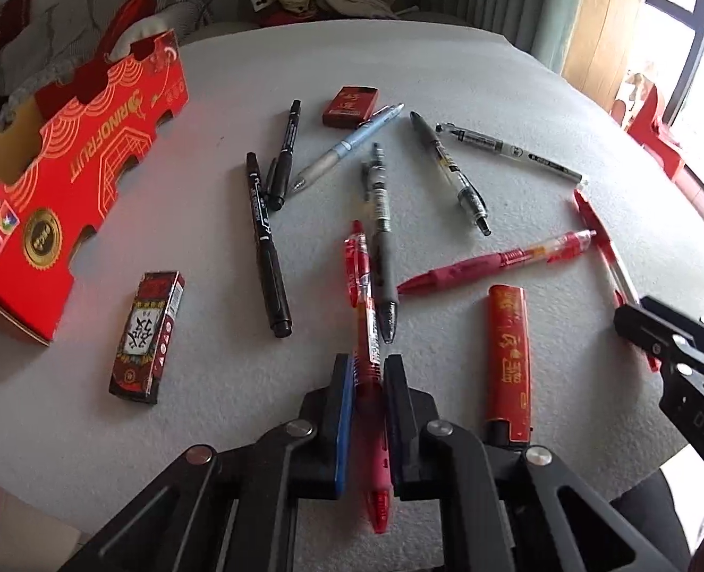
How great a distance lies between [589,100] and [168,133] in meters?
0.550

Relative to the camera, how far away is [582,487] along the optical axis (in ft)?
0.164

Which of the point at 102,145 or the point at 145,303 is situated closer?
the point at 145,303

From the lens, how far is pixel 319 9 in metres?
0.873

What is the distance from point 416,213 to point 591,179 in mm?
176

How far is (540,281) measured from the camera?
0.153 meters

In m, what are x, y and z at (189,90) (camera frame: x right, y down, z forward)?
(-0.197, -0.232, 0.304)

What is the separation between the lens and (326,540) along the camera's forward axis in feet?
0.297

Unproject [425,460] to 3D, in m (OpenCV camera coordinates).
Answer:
(0.018, 0.043, 0.071)

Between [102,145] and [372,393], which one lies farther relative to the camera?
[102,145]

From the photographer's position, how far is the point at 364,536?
3.60 inches

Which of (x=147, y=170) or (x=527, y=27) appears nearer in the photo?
(x=147, y=170)

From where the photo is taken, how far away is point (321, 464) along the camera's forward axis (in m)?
0.071

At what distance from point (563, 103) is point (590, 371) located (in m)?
0.367

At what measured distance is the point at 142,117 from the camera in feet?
0.677

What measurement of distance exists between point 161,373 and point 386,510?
0.107m

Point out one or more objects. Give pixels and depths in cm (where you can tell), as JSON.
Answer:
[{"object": "red tube", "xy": [509, 357], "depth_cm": 12.0}, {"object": "small black-red carton", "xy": [147, 329], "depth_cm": 12.6}, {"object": "blue pen", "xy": [343, 151], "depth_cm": 19.9}, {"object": "small red case", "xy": [349, 104], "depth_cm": 23.5}, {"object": "red cardboard box", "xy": [84, 177]}, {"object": "round grey table", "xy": [480, 70], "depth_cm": 34.0}]

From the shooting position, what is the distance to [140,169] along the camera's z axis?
0.700 feet
